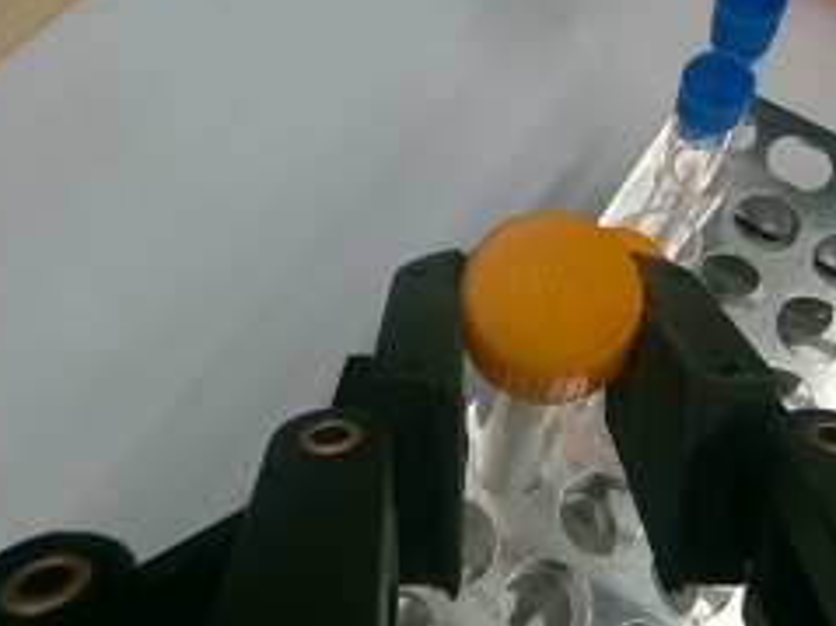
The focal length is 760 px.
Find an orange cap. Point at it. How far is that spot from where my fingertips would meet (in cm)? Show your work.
Where the fingertips would meet: pixel (533, 316), depth ~ 11.4 cm
Orange cap: pixel (547, 292), depth ~ 9.3 cm
Forward = object depth - fingertip depth = 9.3 - 11.4 = -2.1 cm
Right of the fingertips ~ 0.0 cm
Down from the fingertips ~ -0.4 cm
Straight-line distance = sqrt(forward**2 + right**2 + down**2) = sqrt((-2.1)**2 + 0.0**2 + (-0.4)**2) = 2.1 cm
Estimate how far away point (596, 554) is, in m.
0.17
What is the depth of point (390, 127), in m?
0.31
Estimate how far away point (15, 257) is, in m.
0.28
